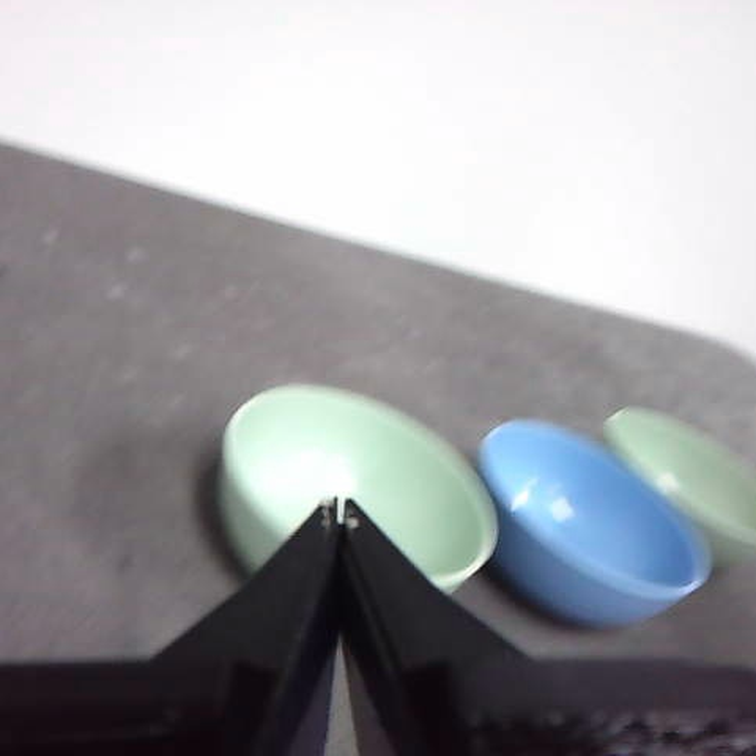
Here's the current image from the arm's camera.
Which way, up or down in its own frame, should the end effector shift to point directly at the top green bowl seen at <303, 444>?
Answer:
down
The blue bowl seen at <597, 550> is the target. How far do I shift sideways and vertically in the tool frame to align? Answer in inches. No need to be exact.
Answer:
right: 6, down: 7
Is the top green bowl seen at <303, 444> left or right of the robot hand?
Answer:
left
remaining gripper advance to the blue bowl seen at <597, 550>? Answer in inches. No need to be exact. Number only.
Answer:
10
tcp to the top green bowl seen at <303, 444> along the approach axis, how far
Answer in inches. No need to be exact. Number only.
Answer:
9
